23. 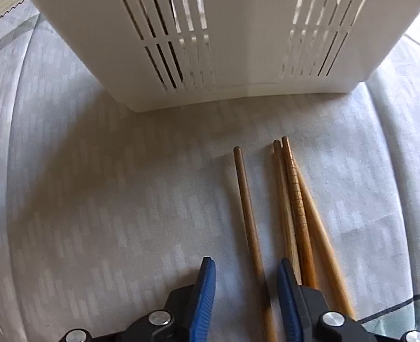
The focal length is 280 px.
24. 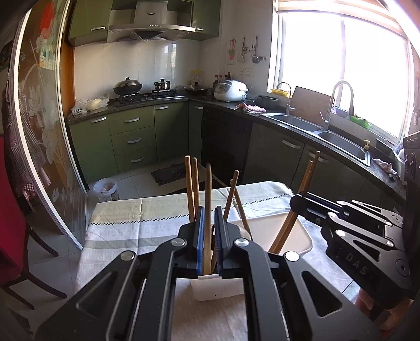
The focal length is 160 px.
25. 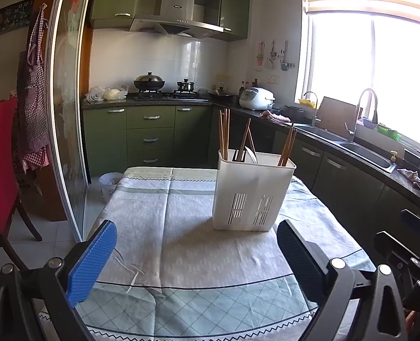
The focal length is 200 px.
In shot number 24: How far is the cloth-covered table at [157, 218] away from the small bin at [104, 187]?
Roughly 123 cm.
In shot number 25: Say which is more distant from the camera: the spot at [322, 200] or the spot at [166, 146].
The spot at [166, 146].
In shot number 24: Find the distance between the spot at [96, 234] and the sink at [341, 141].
Roughly 137 cm.
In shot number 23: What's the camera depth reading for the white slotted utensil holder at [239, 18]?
Roughly 8 cm.
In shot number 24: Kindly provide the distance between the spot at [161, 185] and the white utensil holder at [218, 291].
Roughly 151 cm.
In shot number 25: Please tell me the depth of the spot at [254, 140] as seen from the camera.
Roughly 145 cm.
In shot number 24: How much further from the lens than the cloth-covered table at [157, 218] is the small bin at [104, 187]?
Roughly 91 cm.
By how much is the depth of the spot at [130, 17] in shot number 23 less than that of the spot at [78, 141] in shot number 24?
103 cm.
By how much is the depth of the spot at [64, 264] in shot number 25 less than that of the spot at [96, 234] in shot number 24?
24 cm.
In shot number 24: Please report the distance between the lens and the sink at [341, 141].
Roughly 84 cm.
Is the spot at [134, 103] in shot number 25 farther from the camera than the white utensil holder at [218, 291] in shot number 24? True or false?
True.
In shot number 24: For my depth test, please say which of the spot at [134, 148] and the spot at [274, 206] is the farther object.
The spot at [134, 148].
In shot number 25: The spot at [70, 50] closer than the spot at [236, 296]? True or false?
False.
